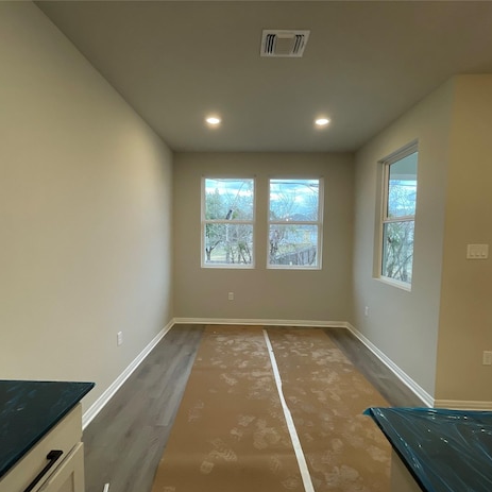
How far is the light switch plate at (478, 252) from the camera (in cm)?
245.5
